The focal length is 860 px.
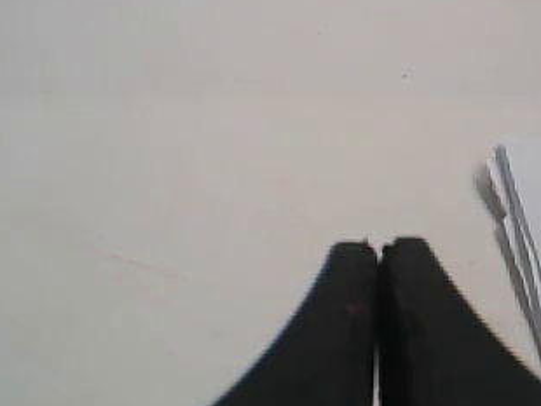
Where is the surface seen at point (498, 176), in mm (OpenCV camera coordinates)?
(112, -12, 418)

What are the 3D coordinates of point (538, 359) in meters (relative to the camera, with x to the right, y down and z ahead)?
(0.107, 0.063, 0.343)

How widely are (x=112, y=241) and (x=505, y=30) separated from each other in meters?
0.31

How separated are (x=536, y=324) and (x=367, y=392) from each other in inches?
11.65

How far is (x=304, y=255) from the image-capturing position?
0.39 m

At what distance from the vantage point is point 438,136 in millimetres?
461

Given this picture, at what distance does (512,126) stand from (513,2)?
0.16 m

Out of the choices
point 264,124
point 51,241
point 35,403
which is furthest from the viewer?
point 264,124

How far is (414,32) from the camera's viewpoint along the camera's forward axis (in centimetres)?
55.4

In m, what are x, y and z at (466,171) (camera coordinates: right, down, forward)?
(0.101, -0.016, 0.437)

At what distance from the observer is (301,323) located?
0.307 ft

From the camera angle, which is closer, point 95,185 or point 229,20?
point 95,185

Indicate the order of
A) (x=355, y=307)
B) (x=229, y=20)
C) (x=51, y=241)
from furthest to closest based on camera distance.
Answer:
1. (x=229, y=20)
2. (x=51, y=241)
3. (x=355, y=307)

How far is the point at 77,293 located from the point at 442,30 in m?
0.31

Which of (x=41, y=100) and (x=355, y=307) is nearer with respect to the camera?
(x=355, y=307)

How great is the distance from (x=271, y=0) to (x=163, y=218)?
234 mm

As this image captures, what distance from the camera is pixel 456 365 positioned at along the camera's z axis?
83 millimetres

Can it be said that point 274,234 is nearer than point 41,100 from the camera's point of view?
Yes

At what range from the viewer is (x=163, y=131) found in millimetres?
458

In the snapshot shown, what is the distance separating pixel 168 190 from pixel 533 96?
22.6 centimetres

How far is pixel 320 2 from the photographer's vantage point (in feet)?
1.91

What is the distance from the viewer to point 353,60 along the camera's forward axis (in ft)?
1.71

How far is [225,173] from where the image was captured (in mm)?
432
